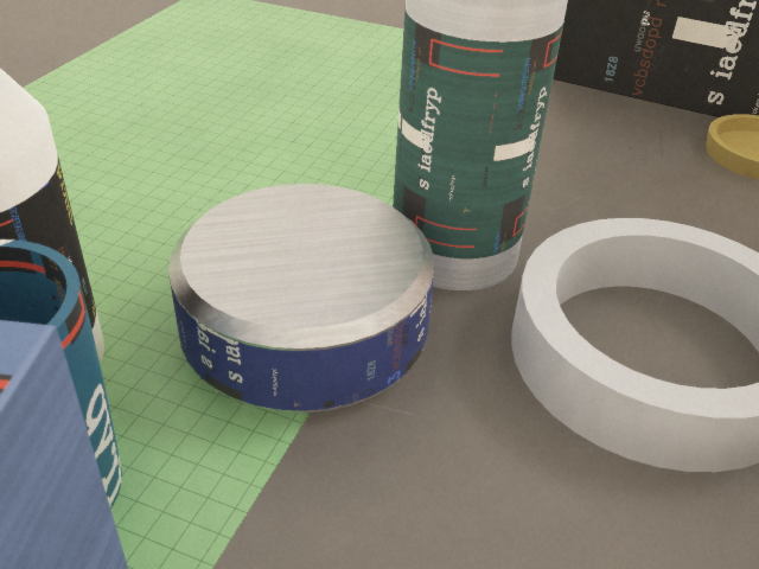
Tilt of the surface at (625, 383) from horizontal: 0 deg
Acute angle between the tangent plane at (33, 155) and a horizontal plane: 90 deg
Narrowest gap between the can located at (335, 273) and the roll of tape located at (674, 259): 29 mm
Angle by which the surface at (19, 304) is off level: 89 deg
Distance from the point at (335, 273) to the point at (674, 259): 131 mm
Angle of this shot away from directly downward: 51 deg
